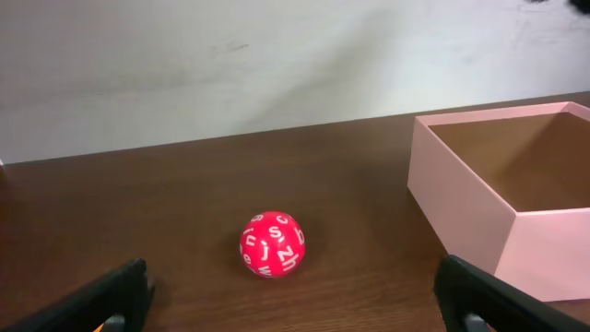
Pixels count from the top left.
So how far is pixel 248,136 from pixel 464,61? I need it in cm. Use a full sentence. distance from pixel 248,136 to pixel 464,61 is roughly 46.3 centimetres
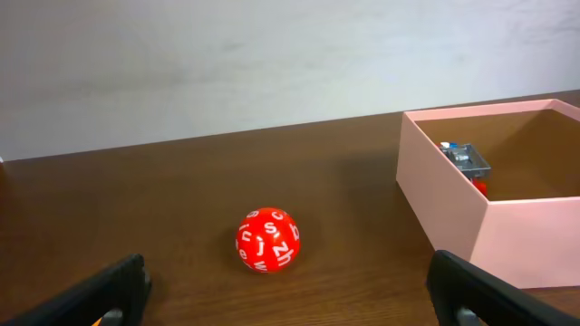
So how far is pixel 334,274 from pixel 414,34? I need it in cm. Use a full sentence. distance from pixel 334,274 to pixel 414,34 is roughly 49.5 centimetres
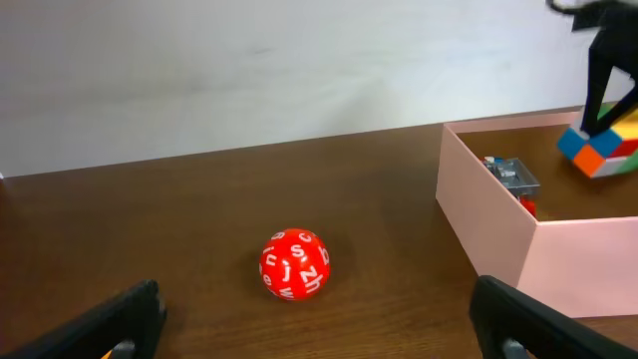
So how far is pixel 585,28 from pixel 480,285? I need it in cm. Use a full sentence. distance from pixel 585,28 to pixel 480,285 is roughly 35.2 centimetres
